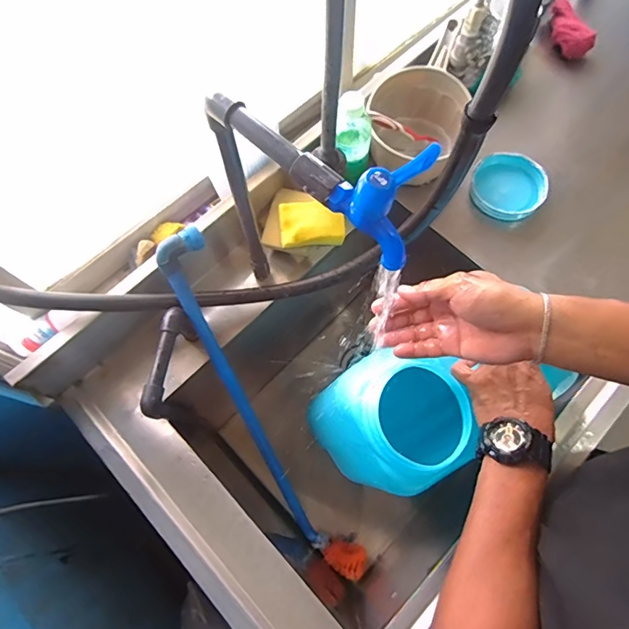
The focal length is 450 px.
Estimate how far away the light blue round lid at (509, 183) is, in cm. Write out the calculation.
Edges: (469, 189), (549, 189)
Real size ≈ 13.4 cm
Size in pixels = 549 - 469 = 80 px
Depth = focal length * real size / size in pixels = 450 * 13.4 / 80 = 75.4 cm
